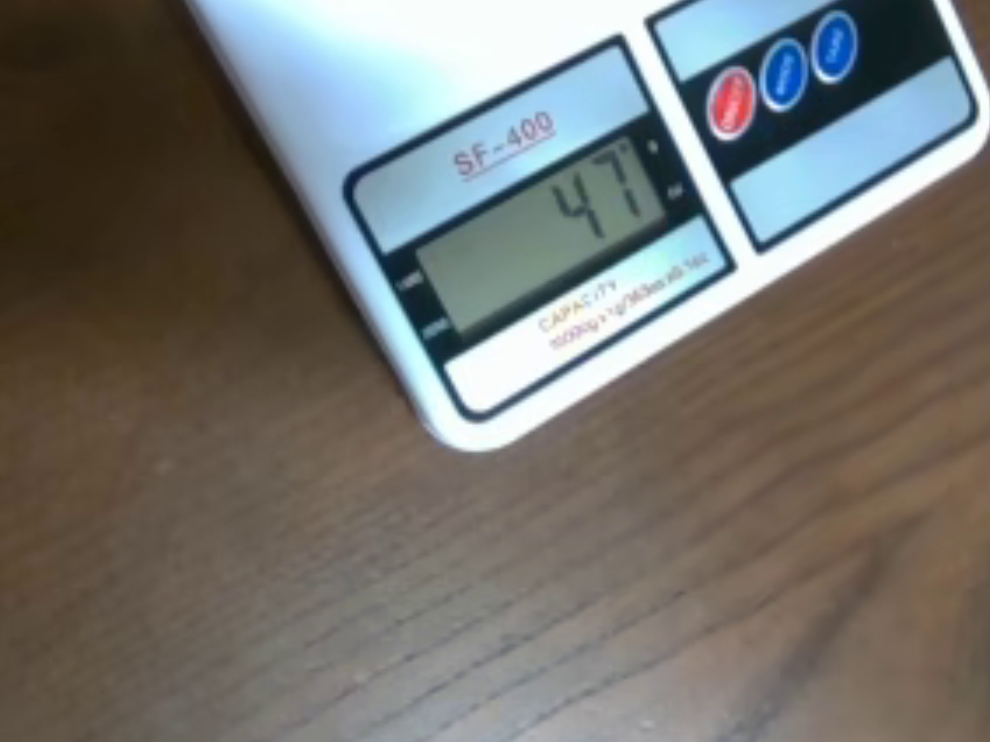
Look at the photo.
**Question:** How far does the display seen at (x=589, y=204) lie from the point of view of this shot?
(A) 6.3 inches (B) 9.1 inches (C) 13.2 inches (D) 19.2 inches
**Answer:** (B)

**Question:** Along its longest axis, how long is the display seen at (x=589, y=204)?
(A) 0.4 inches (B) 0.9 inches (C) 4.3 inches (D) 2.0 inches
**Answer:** (D)

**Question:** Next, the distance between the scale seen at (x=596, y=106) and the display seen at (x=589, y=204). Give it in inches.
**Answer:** 0.8 inches.

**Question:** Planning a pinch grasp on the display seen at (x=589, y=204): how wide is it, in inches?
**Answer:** 0.7 inches.

